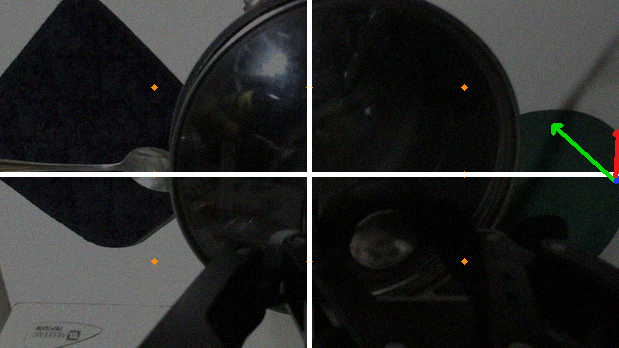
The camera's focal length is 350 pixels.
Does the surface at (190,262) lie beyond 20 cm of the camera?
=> Yes
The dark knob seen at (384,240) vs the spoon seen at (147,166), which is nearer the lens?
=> The dark knob
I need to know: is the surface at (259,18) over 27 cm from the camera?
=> No
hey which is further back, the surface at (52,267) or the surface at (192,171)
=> The surface at (52,267)
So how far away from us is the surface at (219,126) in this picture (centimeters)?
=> 17.5 cm
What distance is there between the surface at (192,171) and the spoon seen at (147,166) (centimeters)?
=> 13.0 cm
